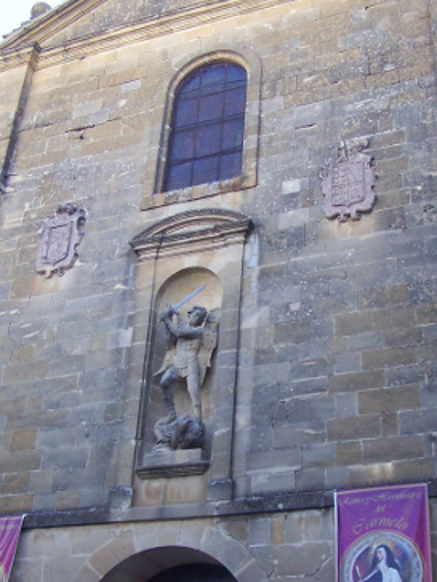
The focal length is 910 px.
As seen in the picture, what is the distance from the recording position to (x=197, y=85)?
14.7m

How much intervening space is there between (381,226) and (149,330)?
10.9 feet

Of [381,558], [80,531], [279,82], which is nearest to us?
[381,558]

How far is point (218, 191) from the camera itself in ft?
42.6

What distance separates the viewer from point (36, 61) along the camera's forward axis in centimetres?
1621

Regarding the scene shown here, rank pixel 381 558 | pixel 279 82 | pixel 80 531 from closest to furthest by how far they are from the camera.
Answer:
pixel 381 558 → pixel 80 531 → pixel 279 82

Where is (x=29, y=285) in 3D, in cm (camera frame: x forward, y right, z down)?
(1346, -277, -8)

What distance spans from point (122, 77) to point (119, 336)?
506 centimetres

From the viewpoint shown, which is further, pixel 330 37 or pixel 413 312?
pixel 330 37

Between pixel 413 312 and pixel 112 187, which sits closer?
pixel 413 312

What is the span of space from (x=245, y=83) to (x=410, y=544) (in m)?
7.80

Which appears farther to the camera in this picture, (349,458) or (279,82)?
(279,82)

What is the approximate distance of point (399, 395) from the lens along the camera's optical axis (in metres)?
10.3

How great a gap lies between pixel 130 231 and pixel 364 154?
3512 mm

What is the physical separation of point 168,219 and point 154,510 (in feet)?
13.7

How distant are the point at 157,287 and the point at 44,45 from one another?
6195 mm

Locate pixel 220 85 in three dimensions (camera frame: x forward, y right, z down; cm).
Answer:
(1446, 3, -321)

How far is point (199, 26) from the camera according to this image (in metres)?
15.1

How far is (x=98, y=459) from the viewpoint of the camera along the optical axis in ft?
37.6

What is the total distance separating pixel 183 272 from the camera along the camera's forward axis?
1260 cm

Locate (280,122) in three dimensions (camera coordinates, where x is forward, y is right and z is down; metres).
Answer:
(13.16, 0.90, -2.41)

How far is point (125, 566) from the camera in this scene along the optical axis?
10.7 meters

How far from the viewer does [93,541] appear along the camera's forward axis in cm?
1091
